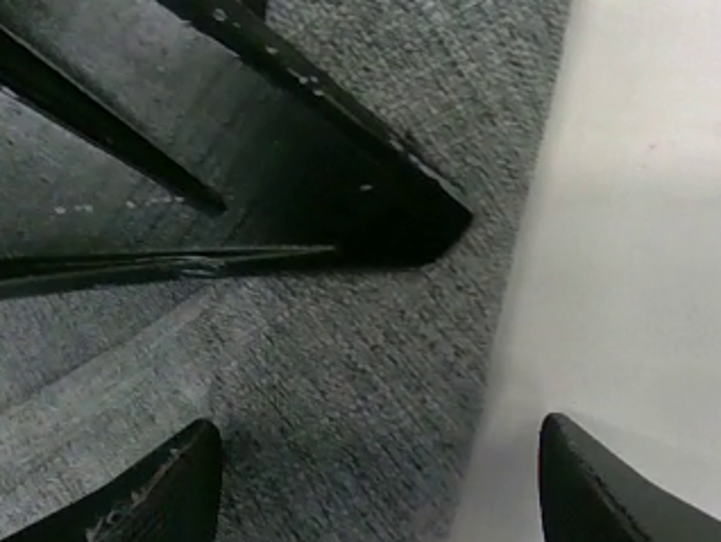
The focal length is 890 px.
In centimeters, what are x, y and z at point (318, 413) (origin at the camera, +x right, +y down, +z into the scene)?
(-0.7, 2.5, 15.7)

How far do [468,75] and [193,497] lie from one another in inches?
2.97

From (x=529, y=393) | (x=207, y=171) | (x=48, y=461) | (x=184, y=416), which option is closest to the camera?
(x=207, y=171)

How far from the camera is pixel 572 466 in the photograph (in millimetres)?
121

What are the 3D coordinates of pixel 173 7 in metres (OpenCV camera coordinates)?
(-0.024, -0.033, 0.116)

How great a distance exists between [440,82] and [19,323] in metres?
0.121

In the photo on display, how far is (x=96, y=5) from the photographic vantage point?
0.380ft

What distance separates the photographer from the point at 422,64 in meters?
0.140

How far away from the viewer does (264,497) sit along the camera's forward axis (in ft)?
0.535

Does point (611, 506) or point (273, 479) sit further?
point (273, 479)

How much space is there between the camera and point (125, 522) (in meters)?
0.098

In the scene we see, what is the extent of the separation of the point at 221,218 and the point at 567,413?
66 mm

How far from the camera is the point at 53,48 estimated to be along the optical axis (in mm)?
119

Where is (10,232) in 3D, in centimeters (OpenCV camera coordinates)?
(-5.1, -0.5, 13.0)

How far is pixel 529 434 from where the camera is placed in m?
0.152

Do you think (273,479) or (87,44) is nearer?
(87,44)

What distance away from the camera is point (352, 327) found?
0.153 m

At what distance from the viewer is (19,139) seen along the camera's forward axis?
123mm

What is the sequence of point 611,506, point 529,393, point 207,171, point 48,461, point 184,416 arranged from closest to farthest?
point 611,506 < point 207,171 < point 529,393 < point 184,416 < point 48,461

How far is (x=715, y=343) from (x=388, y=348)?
0.172ft

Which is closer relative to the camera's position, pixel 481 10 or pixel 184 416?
pixel 481 10

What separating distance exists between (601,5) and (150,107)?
69 millimetres
